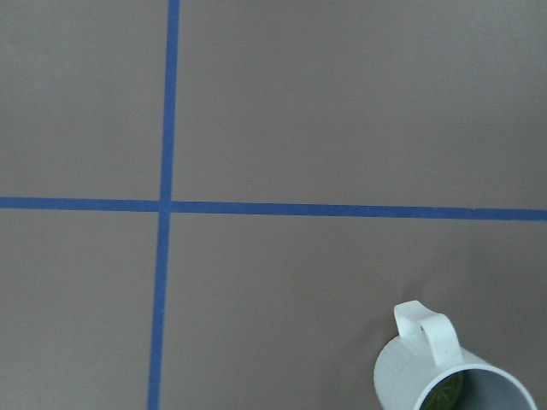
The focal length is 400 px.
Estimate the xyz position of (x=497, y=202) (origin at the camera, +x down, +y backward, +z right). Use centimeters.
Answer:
(-0.5, -34.5, 19.4)

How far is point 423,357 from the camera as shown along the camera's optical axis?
0.277 metres

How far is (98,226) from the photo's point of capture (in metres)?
0.340

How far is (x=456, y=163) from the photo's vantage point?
1.136ft

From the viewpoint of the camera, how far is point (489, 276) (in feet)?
1.119

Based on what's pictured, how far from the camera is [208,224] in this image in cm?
34.1

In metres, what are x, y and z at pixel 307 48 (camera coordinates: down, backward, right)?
(-0.140, -0.350, 0.029)

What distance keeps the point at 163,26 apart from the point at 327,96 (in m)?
0.156

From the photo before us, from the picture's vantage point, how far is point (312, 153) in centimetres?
34.5

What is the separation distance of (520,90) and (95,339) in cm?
42.7

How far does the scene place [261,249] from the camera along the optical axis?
1.119ft

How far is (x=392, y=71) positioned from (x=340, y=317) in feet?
0.719

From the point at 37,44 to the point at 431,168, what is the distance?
1.183 ft

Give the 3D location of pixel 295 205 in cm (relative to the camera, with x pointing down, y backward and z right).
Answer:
(-0.2, -34.3, 1.8)

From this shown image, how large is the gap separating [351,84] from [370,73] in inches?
0.77

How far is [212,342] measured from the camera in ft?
1.104

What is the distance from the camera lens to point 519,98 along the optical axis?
350mm

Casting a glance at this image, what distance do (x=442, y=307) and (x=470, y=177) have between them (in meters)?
0.115
